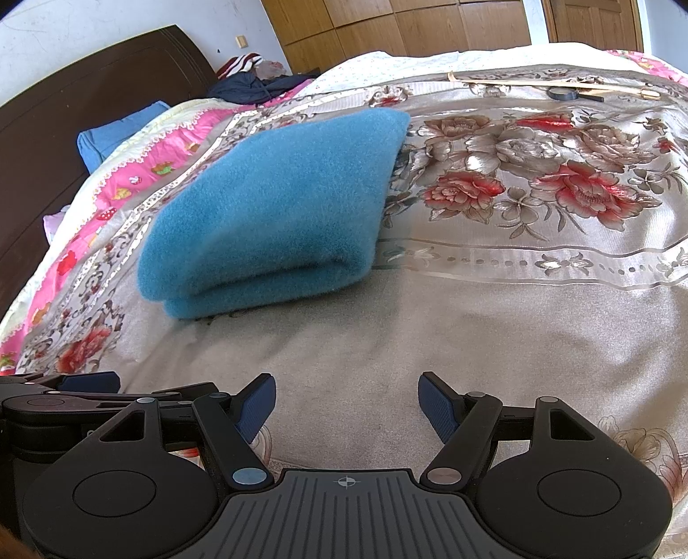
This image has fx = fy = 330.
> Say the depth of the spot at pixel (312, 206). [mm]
220 millimeters
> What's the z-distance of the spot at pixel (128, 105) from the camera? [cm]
87.5 centimeters
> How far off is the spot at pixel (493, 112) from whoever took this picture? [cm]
41.3 centimeters
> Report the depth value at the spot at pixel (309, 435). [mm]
163 millimeters
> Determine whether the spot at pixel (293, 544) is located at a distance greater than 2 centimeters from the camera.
yes
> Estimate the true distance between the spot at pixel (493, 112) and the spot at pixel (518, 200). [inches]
10.1 inches
